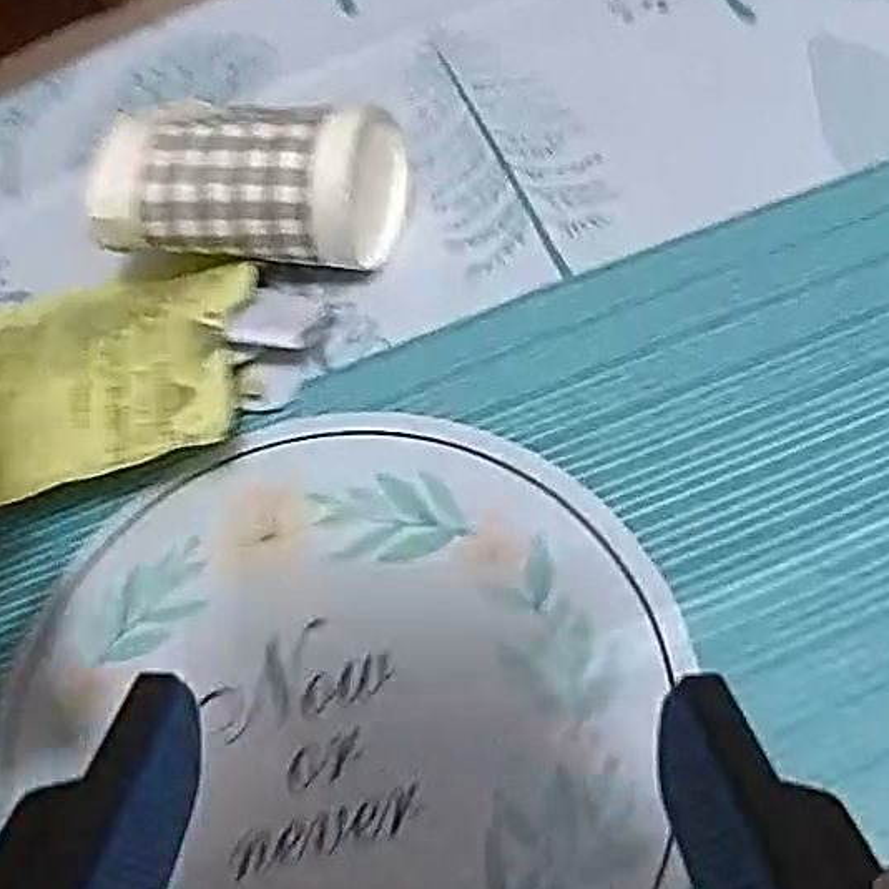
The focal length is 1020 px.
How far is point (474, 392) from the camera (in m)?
0.29
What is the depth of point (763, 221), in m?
0.30
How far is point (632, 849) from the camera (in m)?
0.22
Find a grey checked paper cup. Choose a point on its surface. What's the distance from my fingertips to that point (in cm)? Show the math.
Where the fingertips would meet: pixel (435, 711), depth: about 12.9 cm
Grey checked paper cup: pixel (299, 188), depth: about 29.2 cm
Ahead = object depth - fingertip depth = 29.2 - 12.9 = 16.3 cm
Right of the fingertips: about -3.8 cm
Down from the fingertips: about -10.7 cm
Total distance = sqrt(ahead^2 + right^2 + down^2) = sqrt(16.3^2 + (-3.8)^2 + (-10.7)^2) = 19.9 cm
